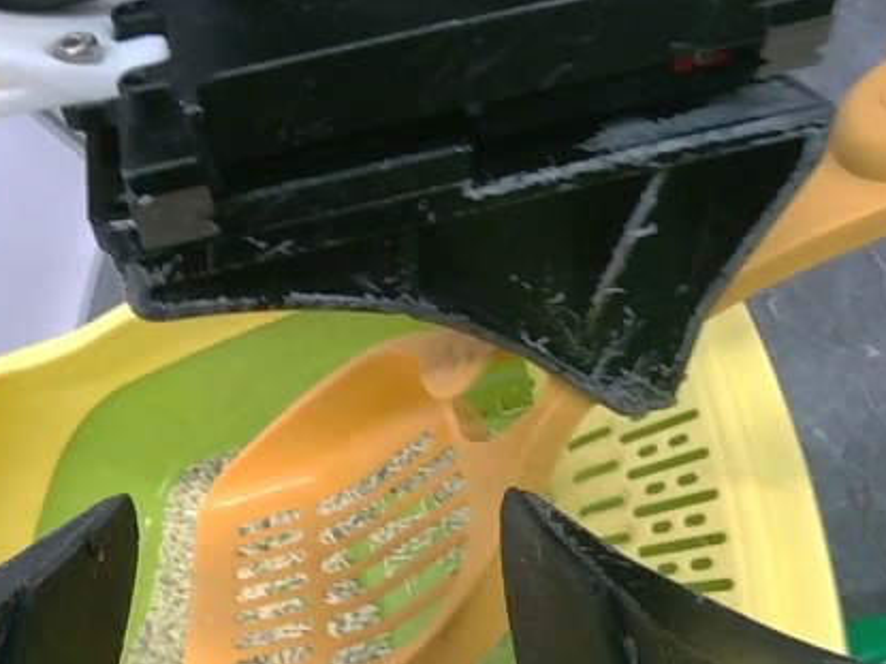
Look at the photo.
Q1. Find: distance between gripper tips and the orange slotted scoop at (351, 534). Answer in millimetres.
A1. About 117 mm straight-line.

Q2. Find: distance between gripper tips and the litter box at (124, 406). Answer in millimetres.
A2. About 323 mm straight-line.

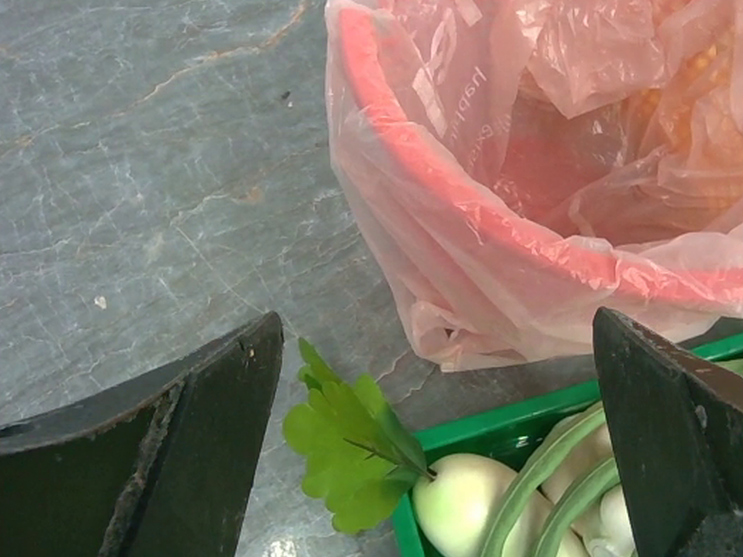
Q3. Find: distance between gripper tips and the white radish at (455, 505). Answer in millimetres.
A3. About 168 mm straight-line.

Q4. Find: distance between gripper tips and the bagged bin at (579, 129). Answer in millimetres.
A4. About 247 mm straight-line.

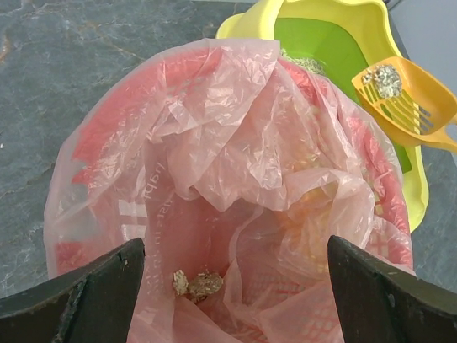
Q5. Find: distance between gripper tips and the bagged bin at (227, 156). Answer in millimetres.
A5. About 115 mm straight-line.

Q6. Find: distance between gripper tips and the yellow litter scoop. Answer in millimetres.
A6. About 313 mm straight-line.

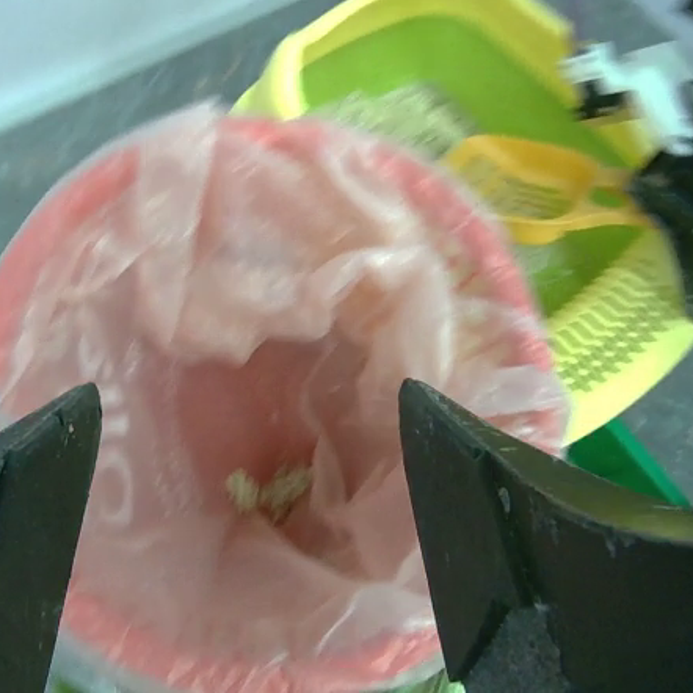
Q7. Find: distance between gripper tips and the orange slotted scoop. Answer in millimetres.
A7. About 423 mm straight-line.

